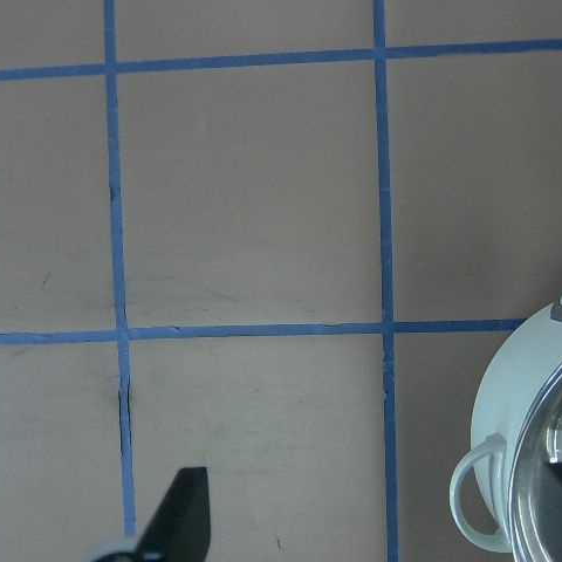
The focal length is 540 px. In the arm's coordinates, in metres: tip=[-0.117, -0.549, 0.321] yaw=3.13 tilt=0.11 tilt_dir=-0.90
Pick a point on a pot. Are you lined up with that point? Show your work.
Pot: at (500, 398)
Spot straight below the gripper: (366, 339)
Error right in the image ≈ 0.094 m
Error up in the image ≈ -0.031 m
Image right, in the arm's axes = (cos(yaw), sin(yaw)) = (cos(3.13), sin(3.13)) = (-1.000, 0.012)
Image up, in the arm's axes = (-sin(yaw), cos(yaw)) = (-0.012, -1.000)
Move = error right × image right + error up × image up = 0.094 × (-1.000, 0.012) + (-0.031) × (-0.012, -1.000) = (-0.094, 0.032) m
New position = tip + move = (-0.117, -0.549) + (-0.094, 0.032) = (-0.211, -0.517) m
Distance to move = √((-0.094)² + 0.032²) = 0.099 m
Lined up (within 0.02 m)? 0.099 ≥ 0.02, so no
